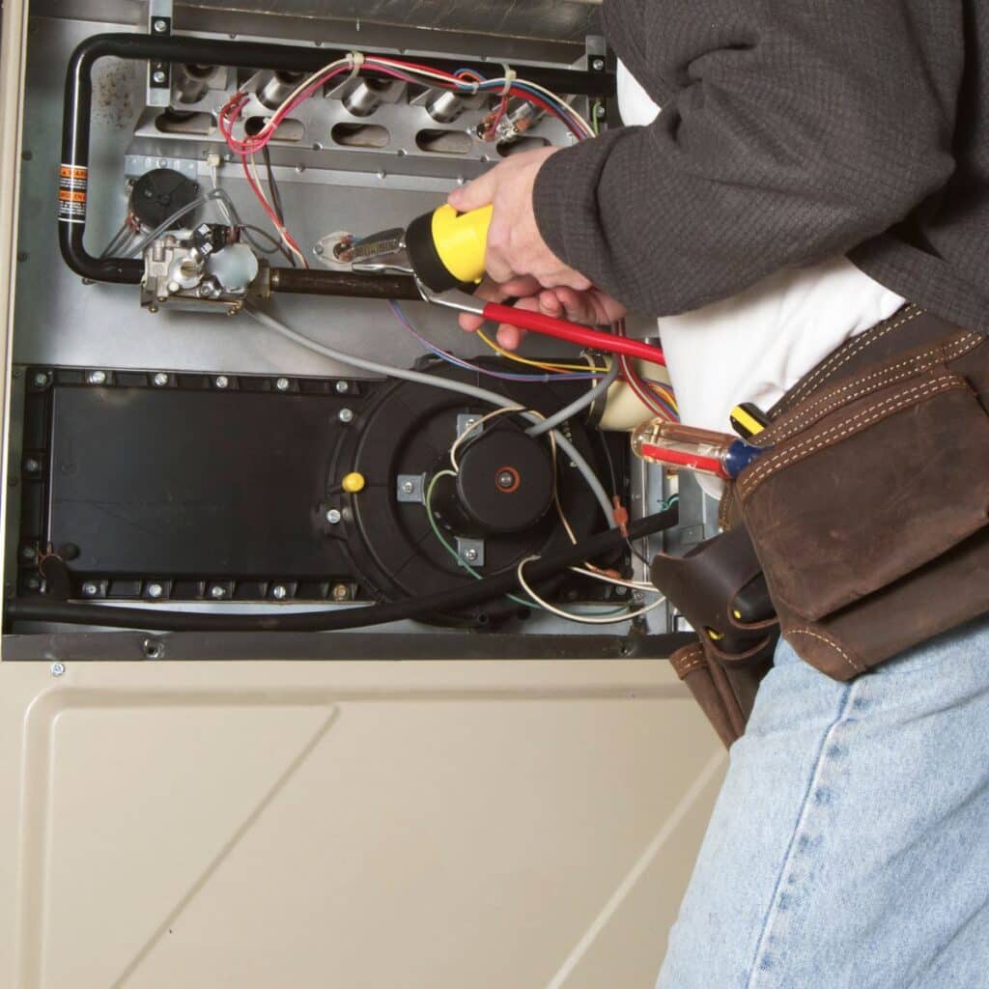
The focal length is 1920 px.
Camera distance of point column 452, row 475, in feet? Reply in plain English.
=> Measured from the camera, point column 452, row 475 is 5.3 feet away.
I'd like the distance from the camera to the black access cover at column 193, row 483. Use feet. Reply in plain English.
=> The black access cover at column 193, row 483 has a depth from the camera of 5.3 feet.
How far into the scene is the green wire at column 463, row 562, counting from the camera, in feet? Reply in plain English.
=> The camera is separated from the green wire at column 463, row 562 by 5.4 feet.
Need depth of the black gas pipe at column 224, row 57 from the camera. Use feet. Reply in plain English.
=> The distance between the lens and the black gas pipe at column 224, row 57 is 5.1 feet.
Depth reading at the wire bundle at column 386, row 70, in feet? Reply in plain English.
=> The camera is separated from the wire bundle at column 386, row 70 by 5.1 feet.
